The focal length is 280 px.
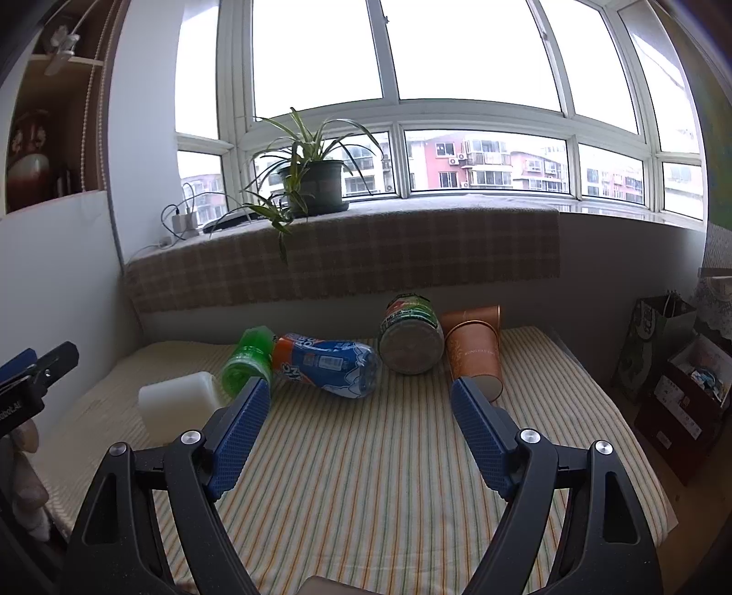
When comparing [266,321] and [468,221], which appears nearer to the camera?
[468,221]

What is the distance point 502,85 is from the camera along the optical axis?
34.44 inches

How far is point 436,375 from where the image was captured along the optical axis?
343mm

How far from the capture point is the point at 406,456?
9.25 inches

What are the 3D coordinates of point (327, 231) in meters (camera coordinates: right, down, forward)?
(-0.052, -0.115, 0.436)

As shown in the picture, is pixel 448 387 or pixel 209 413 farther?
pixel 448 387

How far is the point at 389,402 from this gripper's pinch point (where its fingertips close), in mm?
197

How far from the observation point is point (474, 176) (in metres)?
1.08

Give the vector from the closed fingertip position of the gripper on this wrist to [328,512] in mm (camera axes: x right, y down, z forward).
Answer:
(-28, 135, 55)

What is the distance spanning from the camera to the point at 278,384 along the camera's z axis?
0.36 metres

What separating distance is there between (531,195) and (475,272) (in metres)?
0.94

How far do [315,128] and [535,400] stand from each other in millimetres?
1192

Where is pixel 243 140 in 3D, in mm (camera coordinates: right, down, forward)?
(-521, -724, 1019)

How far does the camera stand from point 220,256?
46.6 cm

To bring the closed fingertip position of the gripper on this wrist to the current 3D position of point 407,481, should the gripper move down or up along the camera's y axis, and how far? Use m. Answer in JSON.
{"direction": "down", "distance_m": 0.117}

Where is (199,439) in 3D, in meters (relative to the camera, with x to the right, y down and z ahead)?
(-0.049, 0.041, 0.068)

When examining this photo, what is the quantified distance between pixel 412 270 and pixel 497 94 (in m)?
1.13

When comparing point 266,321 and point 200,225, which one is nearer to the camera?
point 266,321

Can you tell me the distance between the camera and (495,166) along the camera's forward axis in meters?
1.04

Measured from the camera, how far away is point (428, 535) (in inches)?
6.08

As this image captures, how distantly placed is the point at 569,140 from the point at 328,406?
4.931 feet

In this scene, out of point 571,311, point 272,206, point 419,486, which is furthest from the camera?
point 571,311

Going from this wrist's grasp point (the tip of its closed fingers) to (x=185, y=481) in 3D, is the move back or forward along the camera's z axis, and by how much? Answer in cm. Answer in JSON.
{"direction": "back", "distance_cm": 7.8}

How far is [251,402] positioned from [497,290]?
455mm

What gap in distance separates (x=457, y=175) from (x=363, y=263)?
0.90 m

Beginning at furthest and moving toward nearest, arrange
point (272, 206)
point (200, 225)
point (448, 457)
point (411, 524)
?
point (200, 225)
point (272, 206)
point (448, 457)
point (411, 524)

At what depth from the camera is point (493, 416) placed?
8.0cm
